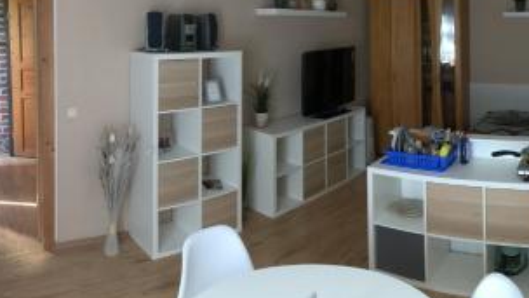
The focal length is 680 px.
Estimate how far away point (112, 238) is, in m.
4.668
